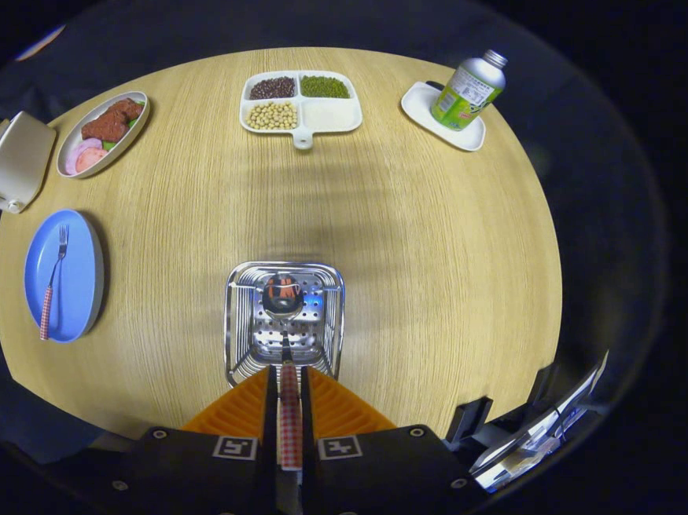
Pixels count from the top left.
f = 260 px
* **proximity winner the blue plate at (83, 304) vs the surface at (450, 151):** the blue plate at (83, 304)
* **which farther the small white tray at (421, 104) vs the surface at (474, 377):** the small white tray at (421, 104)
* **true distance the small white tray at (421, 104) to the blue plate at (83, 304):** 0.578 m
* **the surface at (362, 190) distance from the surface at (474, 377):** 0.294 m
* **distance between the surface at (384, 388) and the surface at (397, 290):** 0.123 m
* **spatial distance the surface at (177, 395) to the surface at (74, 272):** 0.235 m
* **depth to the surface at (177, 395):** 0.208 m
